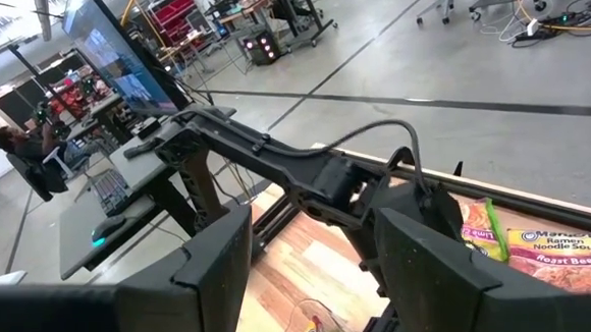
Measured from the camera, the closer of the spot at pixel (306, 39) and the spot at pixel (158, 199) is the spot at pixel (158, 199).
The spot at pixel (426, 155) has a depth from the camera of 2.09m.
From the spot at pixel (158, 199) to the spot at pixel (306, 39) it is 4.46m.
The z-distance from the camera to the spot at pixel (380, 46) is 3.79m.
Between the spot at pixel (585, 259) and the spot at pixel (219, 311), the one that comes first in depth is the spot at pixel (219, 311).
